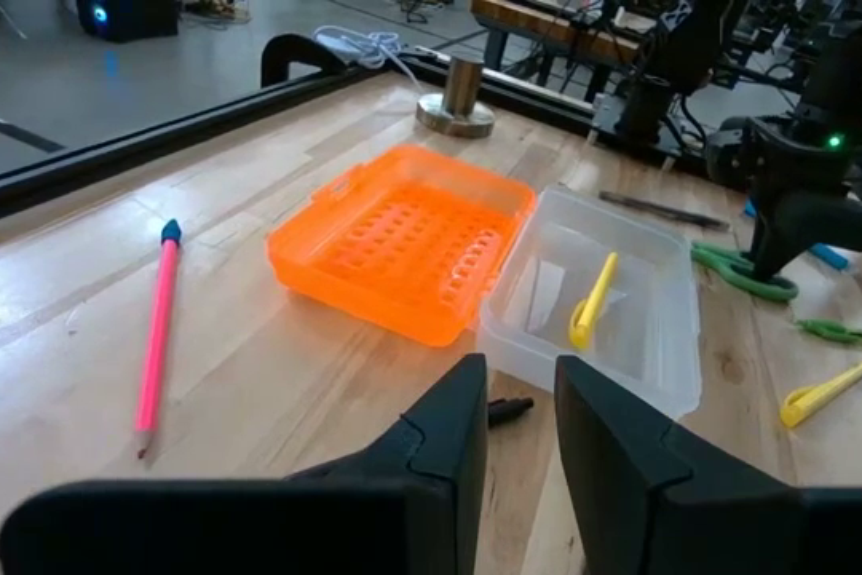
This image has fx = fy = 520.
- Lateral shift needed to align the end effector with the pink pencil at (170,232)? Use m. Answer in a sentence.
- The TCP must translate sideways to align with the pink pencil at (170,232), by 0.211 m left.
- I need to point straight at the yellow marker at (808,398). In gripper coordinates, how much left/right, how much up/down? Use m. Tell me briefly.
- Move 0.213 m right and 0.133 m down.
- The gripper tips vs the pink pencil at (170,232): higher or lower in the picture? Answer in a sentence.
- In the picture, the gripper tips appear lower than the pink pencil at (170,232).
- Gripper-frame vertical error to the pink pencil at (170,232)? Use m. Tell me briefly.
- Shift 0.021 m down.
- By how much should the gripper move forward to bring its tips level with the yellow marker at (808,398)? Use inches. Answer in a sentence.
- Projected onto the approach axis, the distance from the fingertips to the yellow marker at (808,398) comes to 8.2 in.
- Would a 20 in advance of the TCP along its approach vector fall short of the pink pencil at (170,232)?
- Nope.
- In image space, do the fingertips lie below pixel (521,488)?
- Nope.
